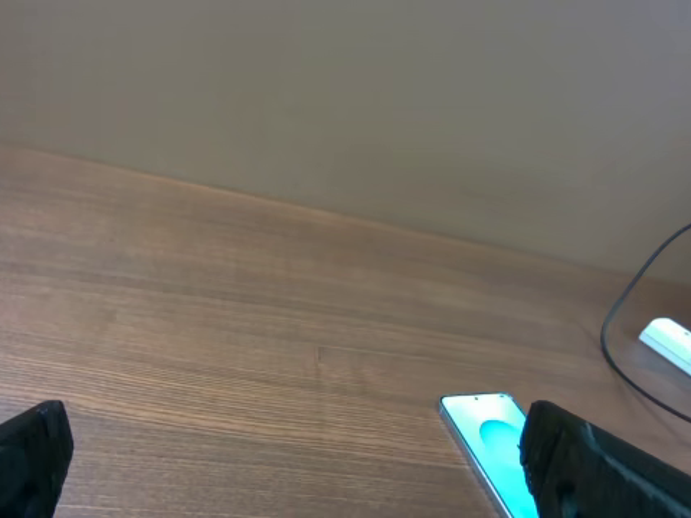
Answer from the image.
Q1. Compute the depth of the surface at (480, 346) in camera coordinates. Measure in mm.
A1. That's 462 mm.

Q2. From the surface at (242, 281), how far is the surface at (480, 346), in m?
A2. Best guess: 0.236 m.

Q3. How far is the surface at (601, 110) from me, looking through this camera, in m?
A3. Somewhere near 0.619 m.

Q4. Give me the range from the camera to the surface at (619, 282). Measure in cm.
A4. About 71.6 cm from the camera.

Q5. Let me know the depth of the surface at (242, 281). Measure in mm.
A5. Roughly 436 mm from the viewpoint.

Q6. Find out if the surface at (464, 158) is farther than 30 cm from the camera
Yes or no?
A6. yes

